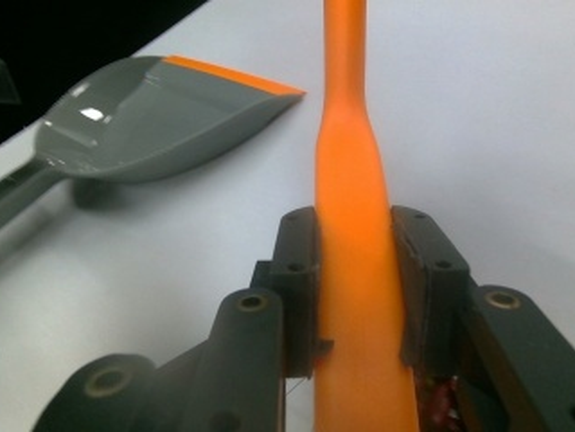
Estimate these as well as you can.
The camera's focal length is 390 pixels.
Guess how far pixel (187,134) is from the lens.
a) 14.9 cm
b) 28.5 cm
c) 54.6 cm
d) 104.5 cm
b) 28.5 cm
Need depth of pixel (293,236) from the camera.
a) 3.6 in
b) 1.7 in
a) 3.6 in
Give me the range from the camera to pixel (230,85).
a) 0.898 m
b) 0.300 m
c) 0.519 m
b) 0.300 m
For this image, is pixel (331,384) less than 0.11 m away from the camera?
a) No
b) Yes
b) Yes
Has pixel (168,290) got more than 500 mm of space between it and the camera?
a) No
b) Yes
a) No
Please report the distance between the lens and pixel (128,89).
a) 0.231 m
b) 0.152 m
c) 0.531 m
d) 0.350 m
d) 0.350 m
